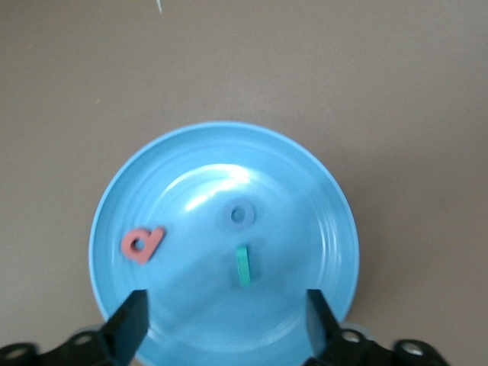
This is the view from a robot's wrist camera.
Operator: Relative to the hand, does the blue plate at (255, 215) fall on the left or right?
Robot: right
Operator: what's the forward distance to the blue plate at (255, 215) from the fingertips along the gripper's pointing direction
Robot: around 3 inches
